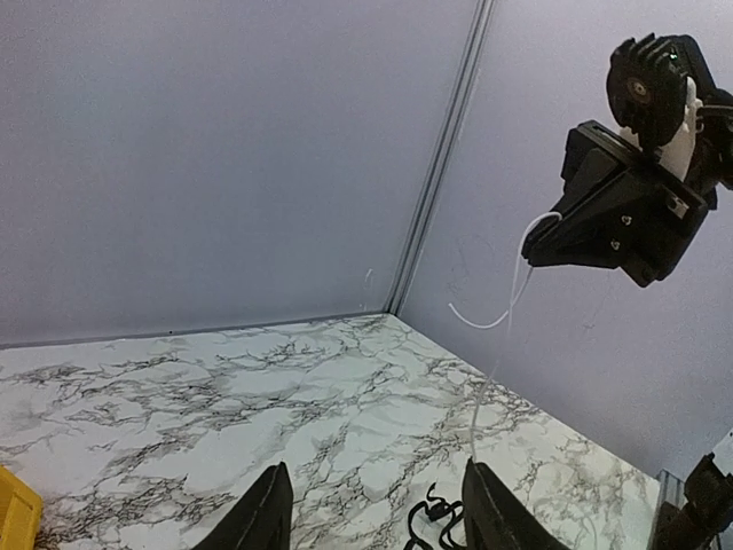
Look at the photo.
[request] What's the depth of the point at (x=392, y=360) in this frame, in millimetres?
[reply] 702 millimetres
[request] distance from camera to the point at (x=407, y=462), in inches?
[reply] 17.7 inches
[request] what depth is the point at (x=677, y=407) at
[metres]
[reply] 0.526 metres
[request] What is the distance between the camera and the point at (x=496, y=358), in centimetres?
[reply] 78.9 centimetres
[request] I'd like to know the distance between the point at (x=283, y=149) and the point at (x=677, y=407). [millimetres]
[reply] 831 millimetres
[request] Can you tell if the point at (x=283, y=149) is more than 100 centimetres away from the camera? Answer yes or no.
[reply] No
